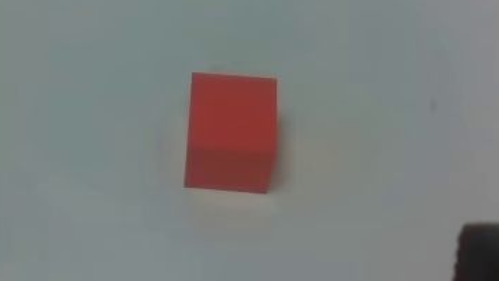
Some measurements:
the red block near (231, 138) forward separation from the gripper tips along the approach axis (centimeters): 23.3
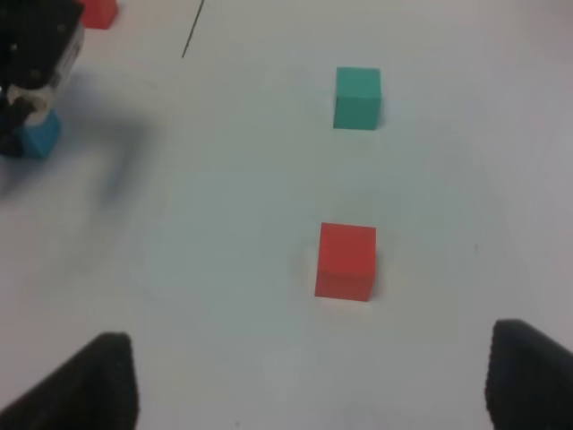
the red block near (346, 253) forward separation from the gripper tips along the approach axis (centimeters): 24.0
